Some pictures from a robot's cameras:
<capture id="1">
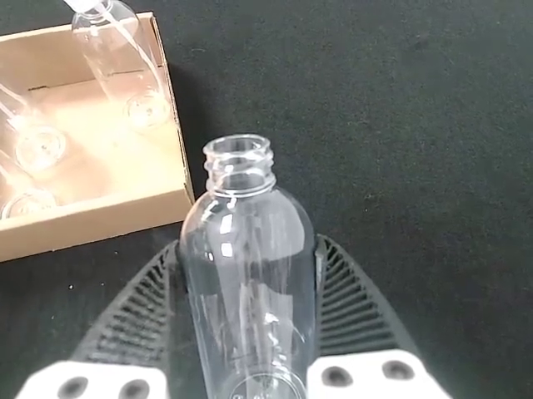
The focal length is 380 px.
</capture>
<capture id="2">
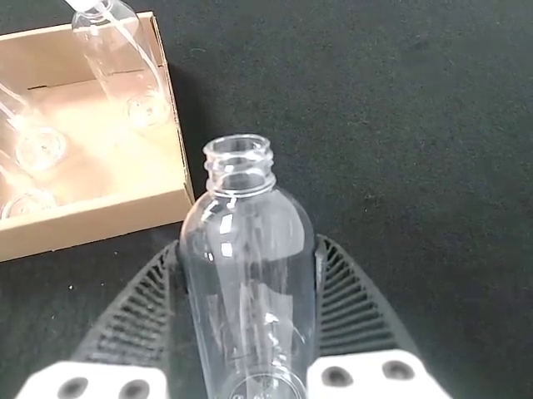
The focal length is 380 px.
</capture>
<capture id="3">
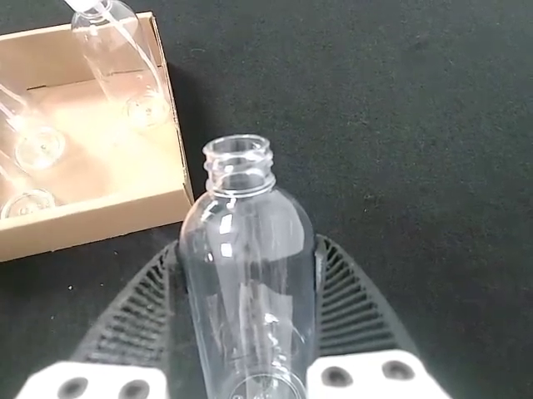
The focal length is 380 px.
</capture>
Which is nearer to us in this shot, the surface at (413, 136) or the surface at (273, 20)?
The surface at (413, 136).

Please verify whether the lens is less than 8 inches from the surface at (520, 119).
Nope.

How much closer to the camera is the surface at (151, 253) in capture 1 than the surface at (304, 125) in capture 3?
1.5 inches.

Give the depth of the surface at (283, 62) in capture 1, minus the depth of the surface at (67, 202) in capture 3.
1.9 inches.

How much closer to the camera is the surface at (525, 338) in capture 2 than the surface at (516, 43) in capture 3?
3.6 inches.

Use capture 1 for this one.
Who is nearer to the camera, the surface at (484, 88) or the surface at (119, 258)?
The surface at (119, 258).

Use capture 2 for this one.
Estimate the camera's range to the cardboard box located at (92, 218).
9.4 inches.

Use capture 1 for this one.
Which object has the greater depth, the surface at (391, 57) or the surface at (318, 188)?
The surface at (391, 57).

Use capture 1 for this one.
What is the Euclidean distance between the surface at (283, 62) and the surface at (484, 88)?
6.5 inches.

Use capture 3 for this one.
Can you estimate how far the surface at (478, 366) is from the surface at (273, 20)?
12.3 inches.

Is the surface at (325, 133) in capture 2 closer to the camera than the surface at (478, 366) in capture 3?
Nope.

